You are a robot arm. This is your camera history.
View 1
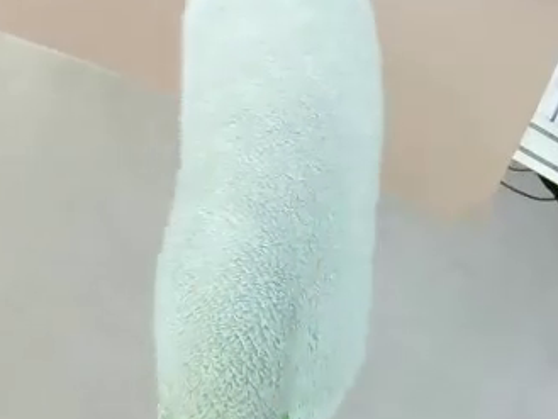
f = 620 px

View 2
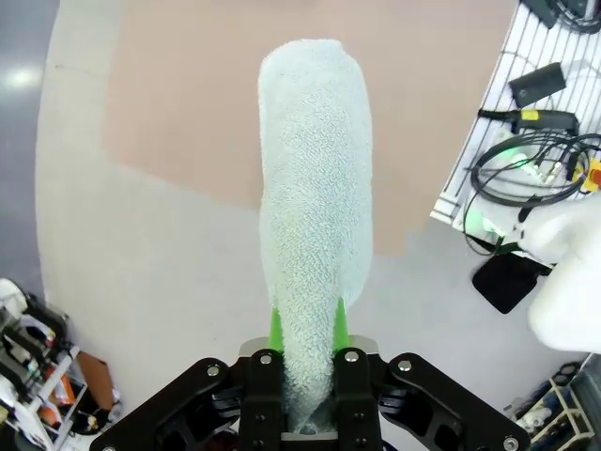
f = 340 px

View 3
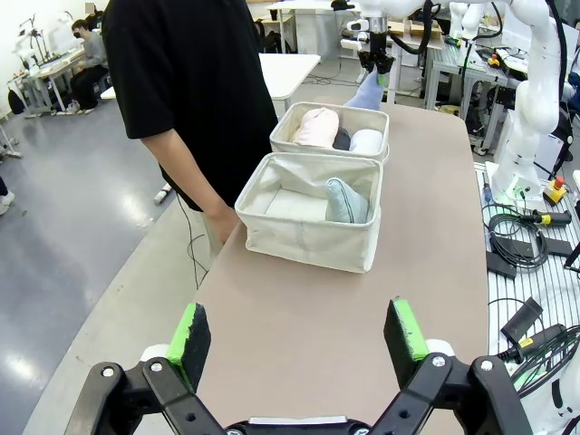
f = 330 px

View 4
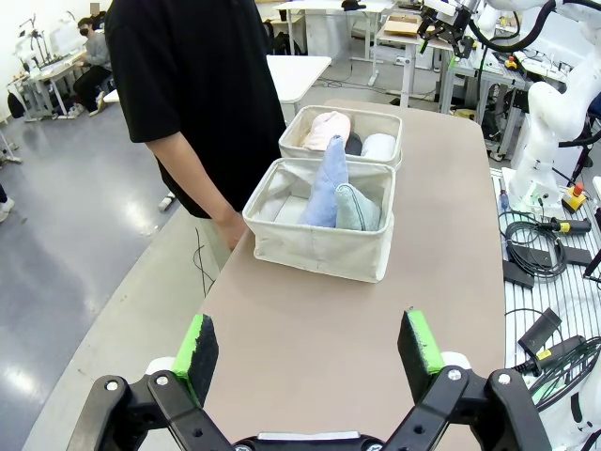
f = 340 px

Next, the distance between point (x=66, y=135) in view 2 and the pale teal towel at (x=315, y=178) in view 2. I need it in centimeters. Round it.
182
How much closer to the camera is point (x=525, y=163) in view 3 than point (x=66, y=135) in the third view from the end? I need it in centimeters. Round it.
55
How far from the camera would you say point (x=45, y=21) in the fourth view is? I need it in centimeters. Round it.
332
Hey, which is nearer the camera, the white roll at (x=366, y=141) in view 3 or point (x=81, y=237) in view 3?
white roll at (x=366, y=141) in view 3
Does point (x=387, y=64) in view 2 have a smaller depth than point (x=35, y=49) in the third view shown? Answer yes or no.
yes
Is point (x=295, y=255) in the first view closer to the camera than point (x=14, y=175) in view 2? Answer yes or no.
yes
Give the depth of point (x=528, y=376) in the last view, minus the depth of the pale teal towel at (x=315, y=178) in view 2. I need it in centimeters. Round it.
45
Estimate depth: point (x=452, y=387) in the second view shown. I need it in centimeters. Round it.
9
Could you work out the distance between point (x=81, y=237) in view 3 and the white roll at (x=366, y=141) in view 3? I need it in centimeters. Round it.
210
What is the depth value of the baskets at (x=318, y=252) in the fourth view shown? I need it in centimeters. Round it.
64
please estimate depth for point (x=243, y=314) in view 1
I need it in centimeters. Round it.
13
